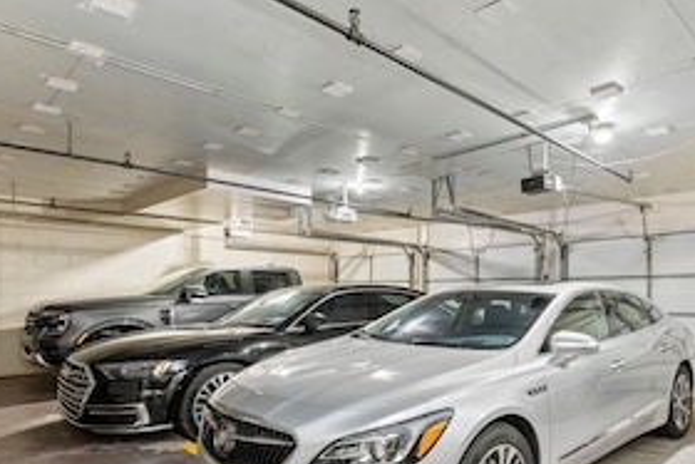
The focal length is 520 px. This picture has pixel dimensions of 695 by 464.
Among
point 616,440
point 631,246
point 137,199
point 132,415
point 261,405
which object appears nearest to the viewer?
point 261,405

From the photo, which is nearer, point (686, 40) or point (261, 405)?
point (261, 405)

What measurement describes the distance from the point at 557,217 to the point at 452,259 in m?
2.51

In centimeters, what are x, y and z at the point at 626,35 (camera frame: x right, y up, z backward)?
(185, 123, -333)

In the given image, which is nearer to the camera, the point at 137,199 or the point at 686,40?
the point at 686,40

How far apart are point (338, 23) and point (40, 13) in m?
1.76

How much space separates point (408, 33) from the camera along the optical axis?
11.4ft

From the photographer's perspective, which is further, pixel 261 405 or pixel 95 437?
pixel 95 437

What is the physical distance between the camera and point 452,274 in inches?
423

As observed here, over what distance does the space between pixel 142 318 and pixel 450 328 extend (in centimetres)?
603

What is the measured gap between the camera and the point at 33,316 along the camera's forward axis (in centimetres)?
839

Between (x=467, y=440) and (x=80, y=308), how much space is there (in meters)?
7.23

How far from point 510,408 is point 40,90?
4438 mm

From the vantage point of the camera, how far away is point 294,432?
7.31 feet

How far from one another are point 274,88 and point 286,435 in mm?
3015

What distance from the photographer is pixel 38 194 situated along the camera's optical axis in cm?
929

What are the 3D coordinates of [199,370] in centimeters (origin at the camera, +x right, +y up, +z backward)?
(-121, -127, -459)

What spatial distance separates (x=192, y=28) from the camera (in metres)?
3.68

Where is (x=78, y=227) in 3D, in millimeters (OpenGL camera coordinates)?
(-4509, -107, -9987)

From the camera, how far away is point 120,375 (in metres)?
4.48

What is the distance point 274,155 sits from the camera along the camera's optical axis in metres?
6.38

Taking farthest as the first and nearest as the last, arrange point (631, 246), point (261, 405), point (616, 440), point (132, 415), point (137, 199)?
point (137, 199) > point (631, 246) > point (132, 415) > point (616, 440) > point (261, 405)

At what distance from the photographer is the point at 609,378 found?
3044 millimetres
